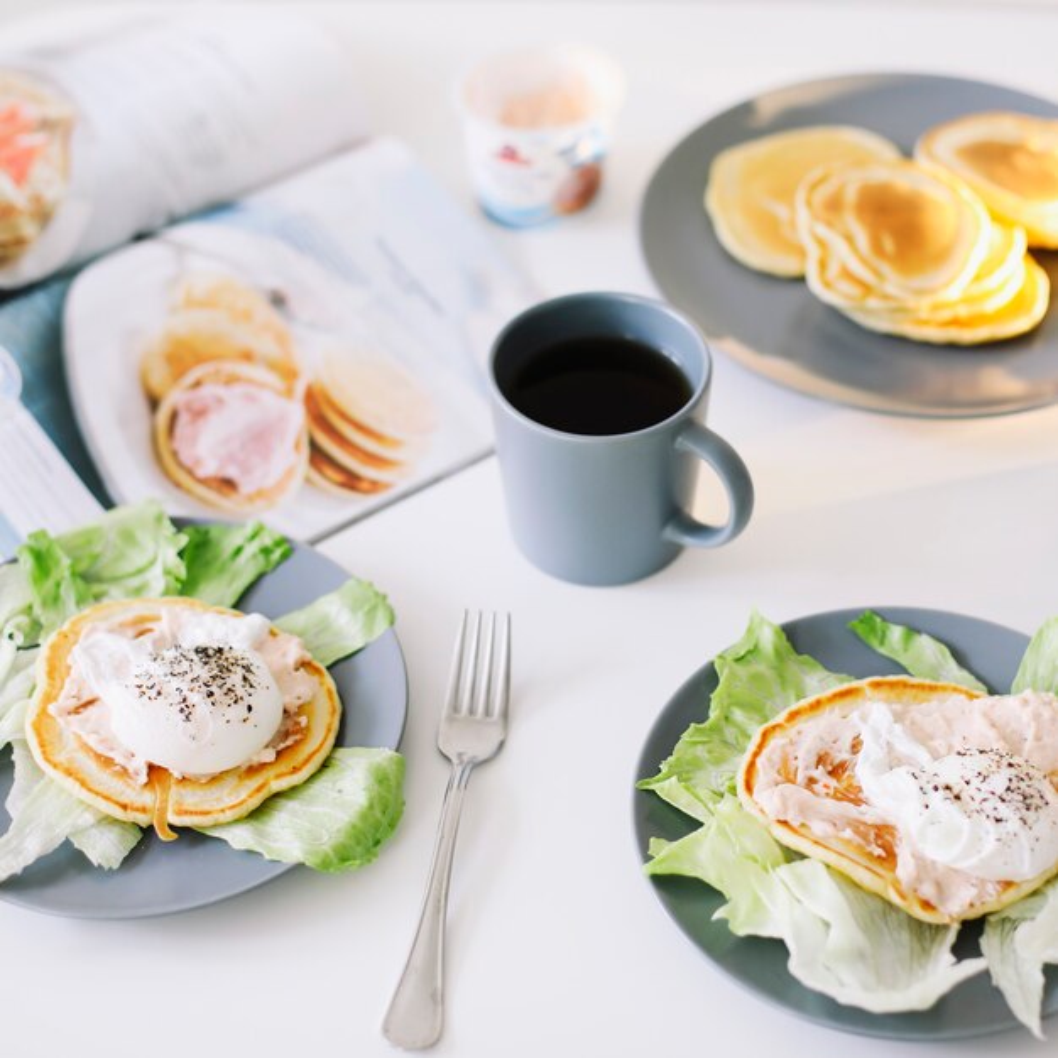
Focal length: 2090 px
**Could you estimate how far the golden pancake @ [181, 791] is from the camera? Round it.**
75 centimeters

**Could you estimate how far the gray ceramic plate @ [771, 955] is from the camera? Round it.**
71 centimeters

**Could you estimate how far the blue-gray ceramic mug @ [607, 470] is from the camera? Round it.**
81 centimeters

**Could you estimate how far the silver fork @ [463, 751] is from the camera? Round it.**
79 centimeters

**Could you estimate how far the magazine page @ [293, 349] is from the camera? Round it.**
97 centimeters

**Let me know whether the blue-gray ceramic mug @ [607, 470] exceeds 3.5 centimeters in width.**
Yes

